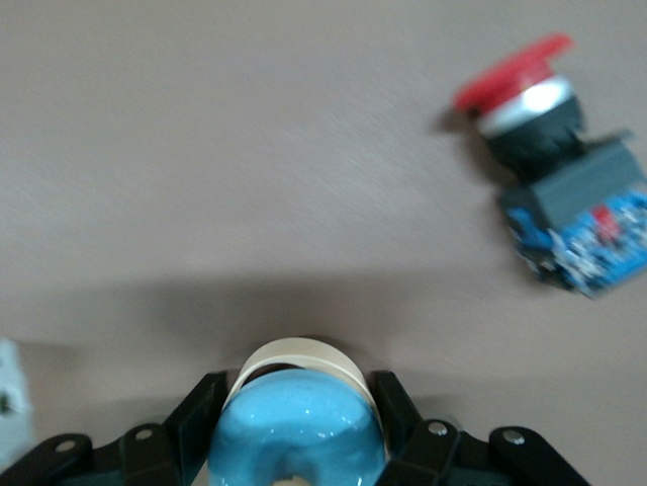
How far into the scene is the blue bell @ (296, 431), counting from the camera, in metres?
0.12 metres.
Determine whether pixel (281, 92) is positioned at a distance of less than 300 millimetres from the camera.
Yes.
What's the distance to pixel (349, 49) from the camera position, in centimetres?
15 centimetres.
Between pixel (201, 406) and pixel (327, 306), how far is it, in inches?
2 inches.
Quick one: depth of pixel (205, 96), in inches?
6 inches.
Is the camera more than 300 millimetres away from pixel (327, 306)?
No.
